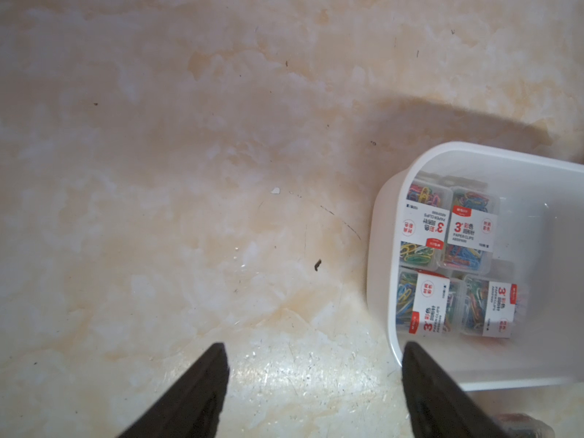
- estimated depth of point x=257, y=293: 20.9 centimeters
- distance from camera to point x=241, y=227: 20.7 centimeters
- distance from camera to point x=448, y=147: 16.0 centimeters
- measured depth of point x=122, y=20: 19.3 centimeters
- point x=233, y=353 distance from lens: 20.8 centimeters
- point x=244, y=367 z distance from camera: 20.9 centimeters
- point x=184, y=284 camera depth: 20.2 centimeters
